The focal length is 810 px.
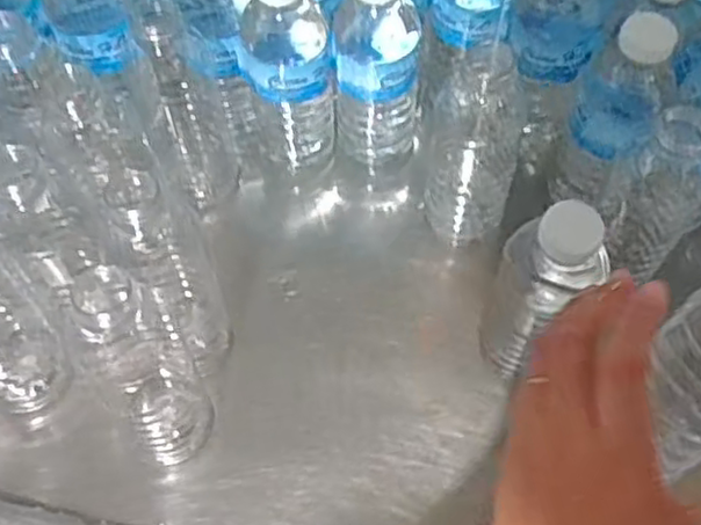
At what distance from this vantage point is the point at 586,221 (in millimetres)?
398

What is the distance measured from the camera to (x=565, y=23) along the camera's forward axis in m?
0.535

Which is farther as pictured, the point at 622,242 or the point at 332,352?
the point at 332,352

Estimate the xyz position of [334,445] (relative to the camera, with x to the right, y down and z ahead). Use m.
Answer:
(-0.010, 0.118, 0.525)

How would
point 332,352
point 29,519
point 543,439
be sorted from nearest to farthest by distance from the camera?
point 543,439 → point 29,519 → point 332,352

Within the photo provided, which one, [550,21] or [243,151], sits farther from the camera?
[243,151]

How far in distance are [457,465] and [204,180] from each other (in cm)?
27.6

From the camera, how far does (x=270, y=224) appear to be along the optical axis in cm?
63.8

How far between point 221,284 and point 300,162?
118 millimetres

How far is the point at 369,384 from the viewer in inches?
21.49

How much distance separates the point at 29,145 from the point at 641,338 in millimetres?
381

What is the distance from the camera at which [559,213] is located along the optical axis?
40.1 centimetres

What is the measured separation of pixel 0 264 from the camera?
0.514 metres

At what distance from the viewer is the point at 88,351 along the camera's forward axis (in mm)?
547

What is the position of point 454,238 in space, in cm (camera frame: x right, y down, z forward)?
(7.6, -1.8, 59.0)

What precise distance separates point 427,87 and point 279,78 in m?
0.124

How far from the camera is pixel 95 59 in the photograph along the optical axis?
21.40 inches

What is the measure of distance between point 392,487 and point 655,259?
220 millimetres

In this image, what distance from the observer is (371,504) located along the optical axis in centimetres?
50.5

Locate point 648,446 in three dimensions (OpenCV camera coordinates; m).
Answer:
(0.116, 0.072, 0.313)

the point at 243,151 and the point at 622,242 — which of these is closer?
the point at 622,242

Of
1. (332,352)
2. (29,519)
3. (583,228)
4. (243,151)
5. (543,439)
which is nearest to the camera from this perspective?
(543,439)
